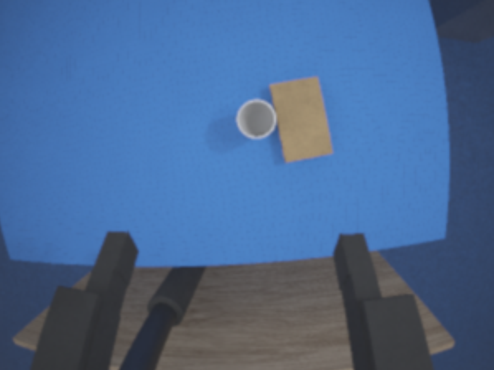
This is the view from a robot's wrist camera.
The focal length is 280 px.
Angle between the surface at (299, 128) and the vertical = 90°
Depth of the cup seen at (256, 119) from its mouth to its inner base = 8.3 centimeters
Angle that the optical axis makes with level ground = 79°
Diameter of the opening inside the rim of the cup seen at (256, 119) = 5.5 centimeters
